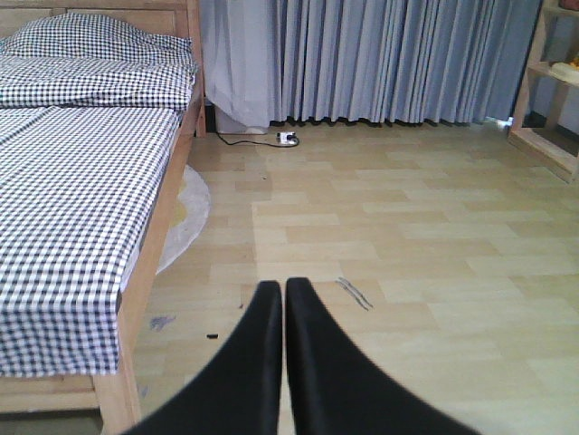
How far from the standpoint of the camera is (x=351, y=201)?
1968 mm

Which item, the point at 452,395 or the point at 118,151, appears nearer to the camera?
the point at 118,151

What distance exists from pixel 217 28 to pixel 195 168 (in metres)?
0.780

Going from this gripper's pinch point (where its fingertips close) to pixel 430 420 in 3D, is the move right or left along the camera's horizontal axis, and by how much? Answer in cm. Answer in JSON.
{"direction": "right", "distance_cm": 2.0}

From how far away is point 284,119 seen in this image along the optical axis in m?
2.848

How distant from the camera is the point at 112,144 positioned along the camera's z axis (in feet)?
3.878

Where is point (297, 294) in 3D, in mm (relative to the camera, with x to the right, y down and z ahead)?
(5, 25, 119)

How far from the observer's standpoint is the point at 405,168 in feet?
7.601

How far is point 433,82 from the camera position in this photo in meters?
2.806

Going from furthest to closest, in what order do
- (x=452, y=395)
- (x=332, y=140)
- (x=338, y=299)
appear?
(x=332, y=140) > (x=338, y=299) > (x=452, y=395)

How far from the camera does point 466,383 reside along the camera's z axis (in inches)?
49.47

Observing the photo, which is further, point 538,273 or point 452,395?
point 538,273

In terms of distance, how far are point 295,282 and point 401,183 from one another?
6.877ft

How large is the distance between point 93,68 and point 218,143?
0.995 meters

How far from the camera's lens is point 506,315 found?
4.932ft

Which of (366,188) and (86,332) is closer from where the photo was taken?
(86,332)

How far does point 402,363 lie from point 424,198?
1.016 metres

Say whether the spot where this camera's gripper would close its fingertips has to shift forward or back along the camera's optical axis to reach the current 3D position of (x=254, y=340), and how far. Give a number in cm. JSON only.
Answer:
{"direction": "back", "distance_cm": 2.4}

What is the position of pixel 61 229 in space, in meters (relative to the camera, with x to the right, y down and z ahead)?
(-0.432, 0.060, 0.896)

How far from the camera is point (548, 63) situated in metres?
2.679

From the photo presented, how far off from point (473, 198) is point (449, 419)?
2.371 m

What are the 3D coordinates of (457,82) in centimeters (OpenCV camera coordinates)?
(121.1, -79.7, 307.0)

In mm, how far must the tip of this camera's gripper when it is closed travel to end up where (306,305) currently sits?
12

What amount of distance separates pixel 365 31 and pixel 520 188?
123.7 cm

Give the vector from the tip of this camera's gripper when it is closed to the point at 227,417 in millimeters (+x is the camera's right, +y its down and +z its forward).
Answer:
(-8, 4, -50)

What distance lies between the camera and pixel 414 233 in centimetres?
194.0

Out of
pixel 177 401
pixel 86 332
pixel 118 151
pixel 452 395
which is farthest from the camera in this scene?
pixel 452 395
